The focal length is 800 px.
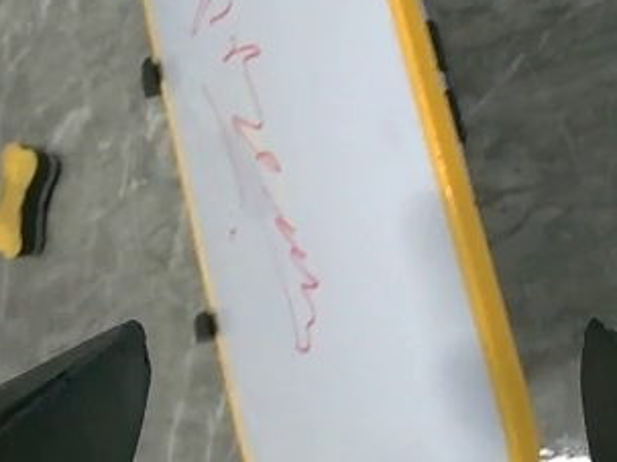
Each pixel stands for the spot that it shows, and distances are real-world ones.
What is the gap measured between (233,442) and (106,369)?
34.5 centimetres

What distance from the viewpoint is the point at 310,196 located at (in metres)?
0.265

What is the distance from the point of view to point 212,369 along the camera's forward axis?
471mm

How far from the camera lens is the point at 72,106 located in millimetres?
544

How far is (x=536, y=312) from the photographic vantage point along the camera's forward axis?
0.363 meters

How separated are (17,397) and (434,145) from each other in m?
0.108

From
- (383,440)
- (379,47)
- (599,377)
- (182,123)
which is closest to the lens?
(599,377)

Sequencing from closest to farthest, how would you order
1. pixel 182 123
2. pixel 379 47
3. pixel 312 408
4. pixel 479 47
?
pixel 379 47 → pixel 312 408 → pixel 479 47 → pixel 182 123

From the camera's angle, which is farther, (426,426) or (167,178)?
(167,178)

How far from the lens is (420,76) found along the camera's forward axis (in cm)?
18.4

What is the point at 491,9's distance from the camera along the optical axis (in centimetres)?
37.9

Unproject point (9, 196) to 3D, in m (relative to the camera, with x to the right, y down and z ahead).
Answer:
(-0.195, -0.022, 0.546)

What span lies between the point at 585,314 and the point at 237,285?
0.161 metres

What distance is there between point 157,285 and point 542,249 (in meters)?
0.242

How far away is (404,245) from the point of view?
205 mm

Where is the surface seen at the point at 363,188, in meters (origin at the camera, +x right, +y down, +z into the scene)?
(0.016, -0.012, 0.223)

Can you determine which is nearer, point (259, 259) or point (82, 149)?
point (259, 259)

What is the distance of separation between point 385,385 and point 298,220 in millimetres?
74

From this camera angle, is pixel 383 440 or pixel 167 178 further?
pixel 167 178

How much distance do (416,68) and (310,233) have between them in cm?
9.8

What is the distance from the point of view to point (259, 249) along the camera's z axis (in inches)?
13.08

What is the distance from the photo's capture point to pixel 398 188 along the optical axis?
0.203 metres

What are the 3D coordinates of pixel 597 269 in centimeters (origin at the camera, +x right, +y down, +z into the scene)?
(13.0, 1.7, 34.7)
